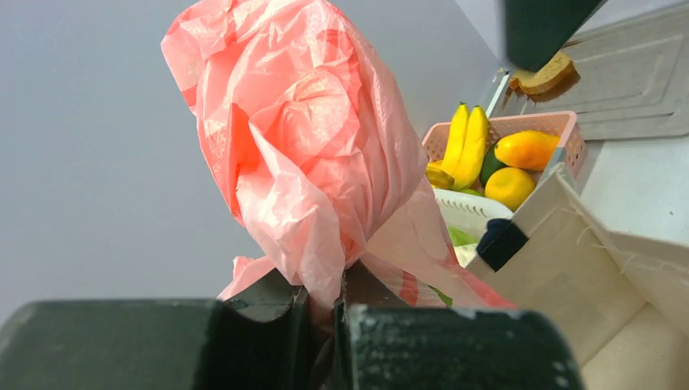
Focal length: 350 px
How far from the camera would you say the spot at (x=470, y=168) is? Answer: 61.8 cm
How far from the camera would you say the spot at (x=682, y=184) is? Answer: 42.3 cm
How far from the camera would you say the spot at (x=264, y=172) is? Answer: 9.6 cm
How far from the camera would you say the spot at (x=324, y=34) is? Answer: 10.0 cm
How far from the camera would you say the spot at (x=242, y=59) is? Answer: 10.5 cm
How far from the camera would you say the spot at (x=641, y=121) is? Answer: 49.9 cm
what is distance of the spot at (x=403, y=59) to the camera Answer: 70.0 cm
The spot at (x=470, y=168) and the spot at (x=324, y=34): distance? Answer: 56.7 cm
